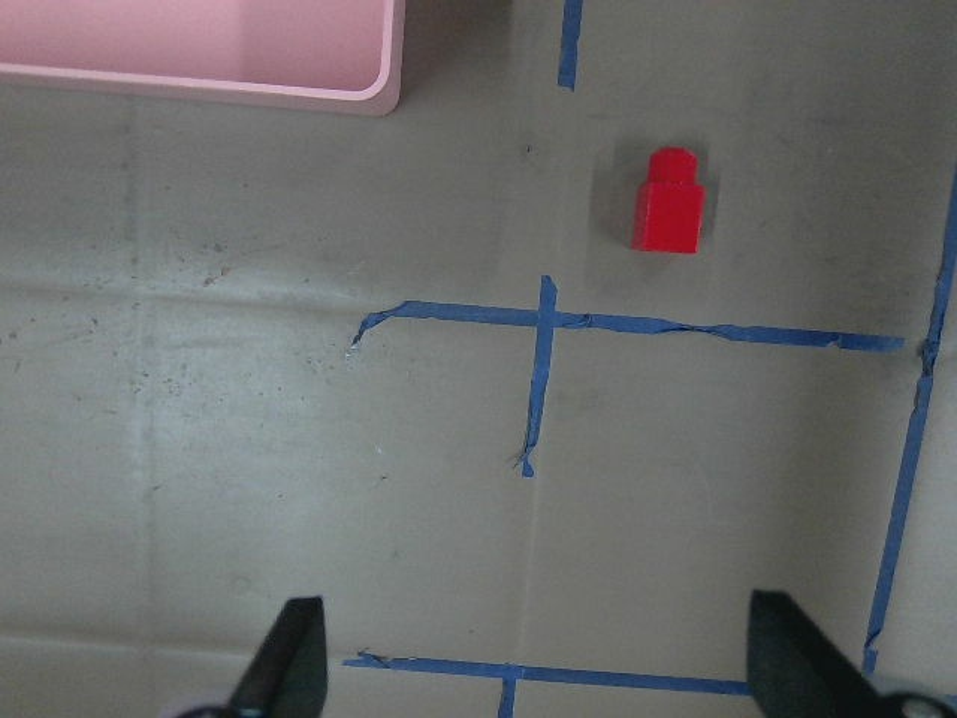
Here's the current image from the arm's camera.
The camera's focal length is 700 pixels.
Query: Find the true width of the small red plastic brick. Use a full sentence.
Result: In reality, the small red plastic brick is 3.6 cm wide.
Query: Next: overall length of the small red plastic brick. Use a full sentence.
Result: At its longest, the small red plastic brick measures roughly 5.7 cm.
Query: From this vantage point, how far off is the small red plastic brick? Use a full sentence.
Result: The range from the camera to the small red plastic brick is 38.3 cm.
